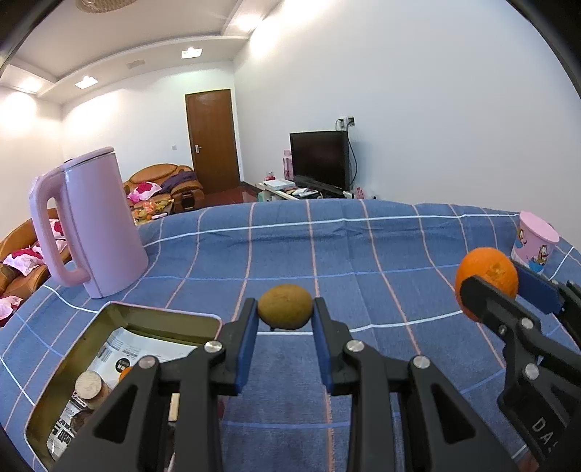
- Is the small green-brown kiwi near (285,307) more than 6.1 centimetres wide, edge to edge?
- no
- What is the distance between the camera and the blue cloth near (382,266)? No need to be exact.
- The blue cloth near (382,266) sits about 28 centimetres away.
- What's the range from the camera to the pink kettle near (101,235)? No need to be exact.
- Looks like 24 centimetres.
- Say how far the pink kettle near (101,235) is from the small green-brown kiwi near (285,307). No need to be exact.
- Looks like 30 centimetres.
